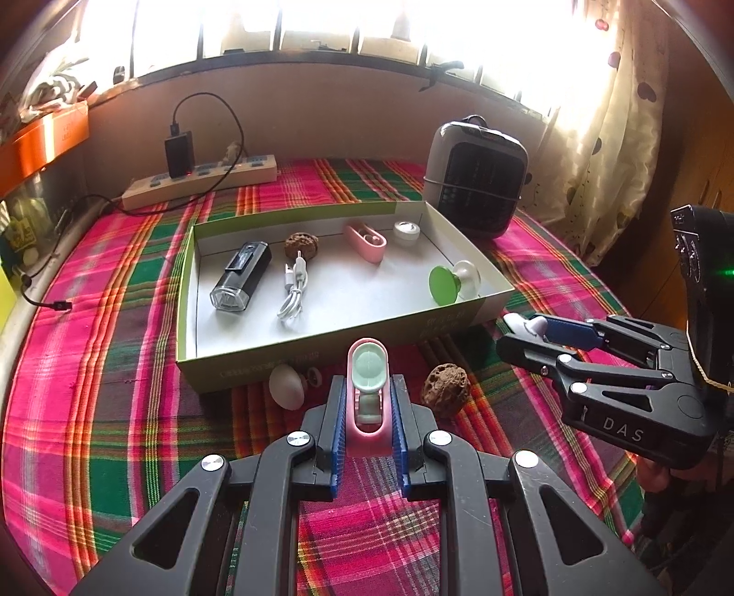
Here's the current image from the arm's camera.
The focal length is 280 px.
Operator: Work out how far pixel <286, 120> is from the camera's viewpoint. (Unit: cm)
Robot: 40.5 centimeters
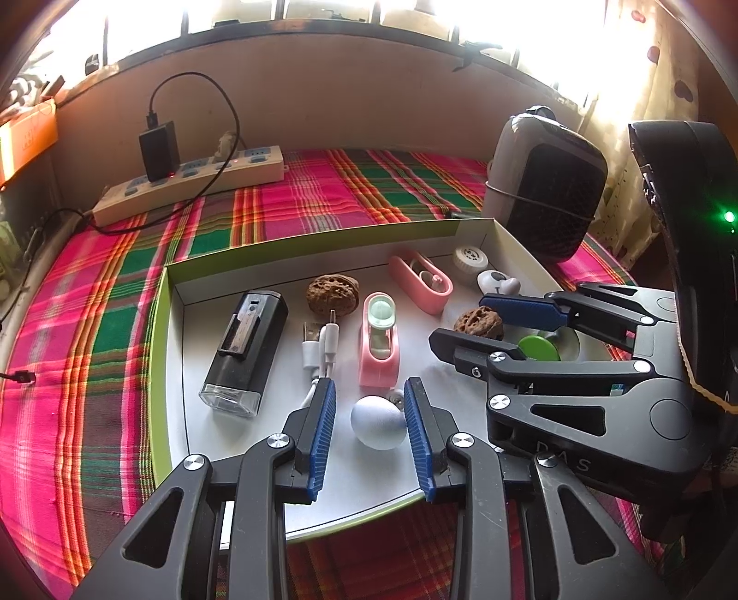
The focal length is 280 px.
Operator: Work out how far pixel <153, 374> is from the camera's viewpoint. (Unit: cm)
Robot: 9.3 centimeters
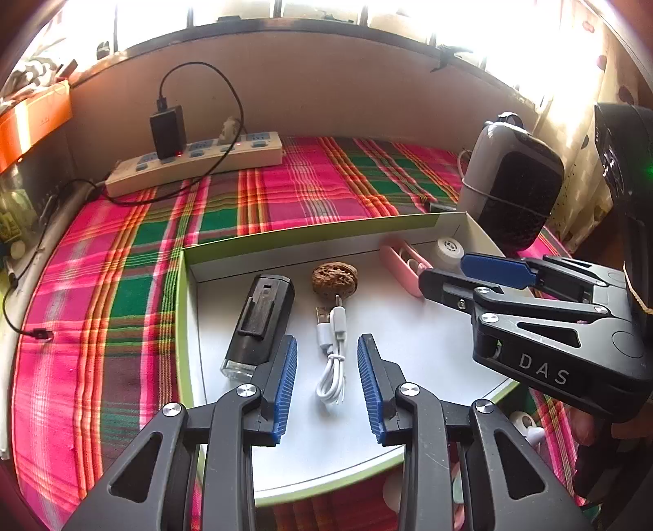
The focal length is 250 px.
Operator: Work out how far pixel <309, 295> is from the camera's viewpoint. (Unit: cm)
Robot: 17.1 centimeters
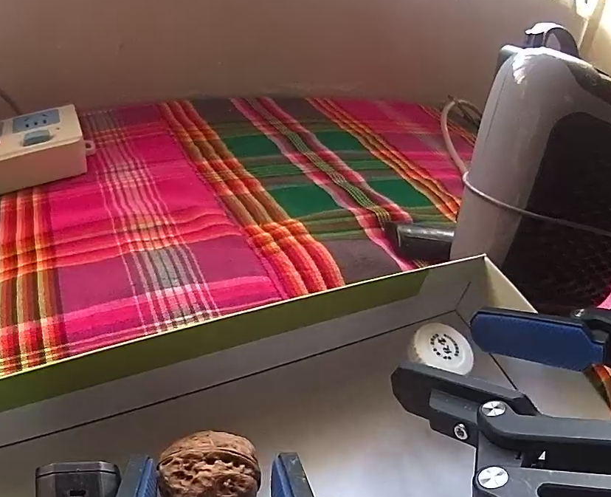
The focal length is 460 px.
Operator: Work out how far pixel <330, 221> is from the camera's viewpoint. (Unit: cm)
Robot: 25.7 centimeters
